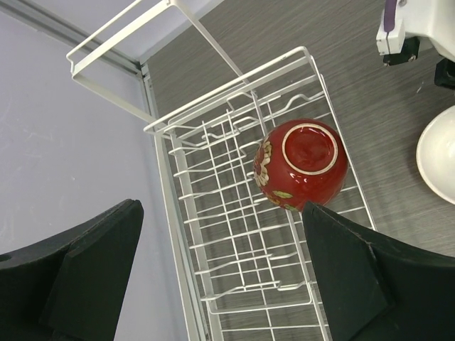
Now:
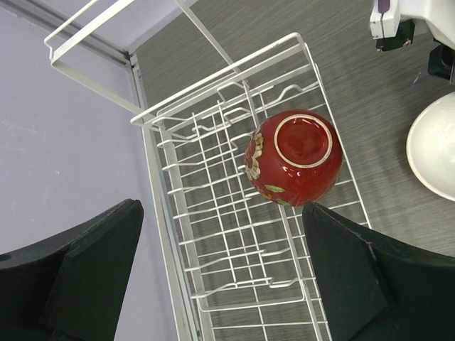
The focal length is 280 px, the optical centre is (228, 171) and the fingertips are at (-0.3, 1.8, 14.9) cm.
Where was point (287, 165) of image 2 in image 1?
[294, 171]
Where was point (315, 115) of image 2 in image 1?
[321, 124]
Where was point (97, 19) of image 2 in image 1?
[117, 35]
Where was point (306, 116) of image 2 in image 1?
[313, 125]
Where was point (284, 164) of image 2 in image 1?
[292, 171]
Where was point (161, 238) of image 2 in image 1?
[172, 243]
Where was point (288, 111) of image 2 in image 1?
[295, 120]
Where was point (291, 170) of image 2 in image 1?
[298, 177]
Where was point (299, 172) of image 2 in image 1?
[305, 179]
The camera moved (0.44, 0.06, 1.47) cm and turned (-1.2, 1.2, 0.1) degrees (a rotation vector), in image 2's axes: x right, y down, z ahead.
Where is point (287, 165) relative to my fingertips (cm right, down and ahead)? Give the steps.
Match in image 1: (294, 171)
Lens distortion: small
Corrected for the turn = (294, 171) rotated by (1.2, -1.2, -0.1) degrees = (288, 165)
Disparity in x = 288 − 287 = 1 px, too small to triangulate
Depth by eye ≈ 27.9 cm
Right of the camera = (x − centre x) × depth / focal length = (287 − 228) × 27.9 / 280 = 5.9 cm
Down from the camera = (y − centre y) × depth / focal length = (165 − 171) × 27.9 / 280 = -0.6 cm
From the fingertips = (right, down, depth) − fingertips = (5.9, -0.6, 27.9) − (-0.3, 1.8, 14.9) = (6.2, -2.4, 13.0) cm
Between the fingers? no
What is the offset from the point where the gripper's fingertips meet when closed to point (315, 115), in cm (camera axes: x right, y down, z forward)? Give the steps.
Match in image 1: (321, 124)
Lens distortion: small
Corrected for the turn = (321, 124) rotated by (1.2, -1.2, -0.1) degrees = (315, 118)
Disparity in y = 118 − 115 = 3 px, too small to triangulate
Depth by eye ≈ 29.4 cm
Right of the camera = (x − centre x) × depth / focal length = (315 − 228) × 29.4 / 280 = 9.1 cm
Down from the camera = (y − centre y) × depth / focal length = (115 − 171) × 29.4 / 280 = -5.9 cm
From the fingertips = (right, down, depth) − fingertips = (9.1, -5.9, 29.4) − (-0.3, 1.8, 14.9) = (9.4, -7.7, 14.5) cm
Between the fingers? no
